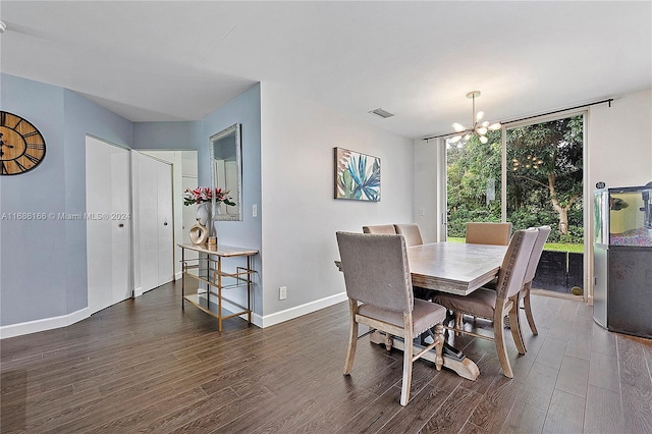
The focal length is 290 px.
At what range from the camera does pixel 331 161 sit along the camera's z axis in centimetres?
351

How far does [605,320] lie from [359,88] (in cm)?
320

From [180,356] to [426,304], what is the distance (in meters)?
1.88

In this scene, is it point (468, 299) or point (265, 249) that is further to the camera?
point (265, 249)

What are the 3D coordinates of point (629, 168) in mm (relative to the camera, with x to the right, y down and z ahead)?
(3314, -529, 3150)

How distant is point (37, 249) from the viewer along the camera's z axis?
8.89 feet

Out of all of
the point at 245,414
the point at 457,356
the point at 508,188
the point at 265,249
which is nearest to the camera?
the point at 245,414

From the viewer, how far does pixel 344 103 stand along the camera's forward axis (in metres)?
3.35

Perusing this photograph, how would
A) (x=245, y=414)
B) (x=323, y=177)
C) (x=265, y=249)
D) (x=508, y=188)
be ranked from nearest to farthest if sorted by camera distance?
(x=245, y=414), (x=265, y=249), (x=323, y=177), (x=508, y=188)

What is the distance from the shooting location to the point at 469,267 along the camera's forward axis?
6.37 ft

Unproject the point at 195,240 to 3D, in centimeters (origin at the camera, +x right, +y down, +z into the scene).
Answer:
(-153, 28, 336)

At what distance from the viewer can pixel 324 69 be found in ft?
8.38

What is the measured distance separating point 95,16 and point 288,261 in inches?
93.0

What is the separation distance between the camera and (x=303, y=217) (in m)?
3.17

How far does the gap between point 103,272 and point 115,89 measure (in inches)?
81.2

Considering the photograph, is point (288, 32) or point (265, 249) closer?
point (288, 32)

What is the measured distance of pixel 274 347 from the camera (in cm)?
236

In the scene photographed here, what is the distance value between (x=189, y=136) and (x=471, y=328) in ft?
13.5

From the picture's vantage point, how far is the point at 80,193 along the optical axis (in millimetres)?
3049

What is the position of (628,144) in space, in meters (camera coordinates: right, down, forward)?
(3.31, -0.80, 3.16)

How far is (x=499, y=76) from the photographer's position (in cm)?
268

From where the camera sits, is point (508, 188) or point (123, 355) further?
point (508, 188)

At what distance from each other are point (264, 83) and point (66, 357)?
2.81 m
